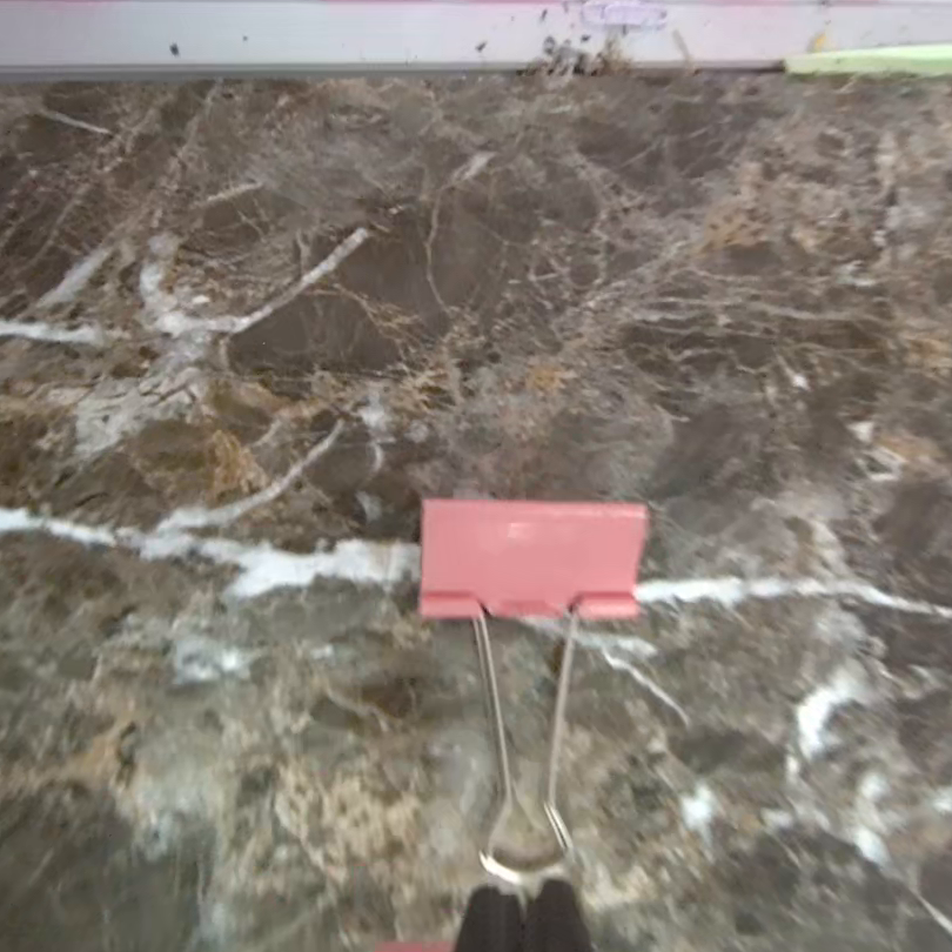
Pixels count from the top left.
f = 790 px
The image puts the pink clip near (511, 556) at a depth of 7.0 in.
For the pink clip near (511, 556), the width is 1.0 in.
Physically, the pink clip near (511, 556) is about 2.0 in in length.
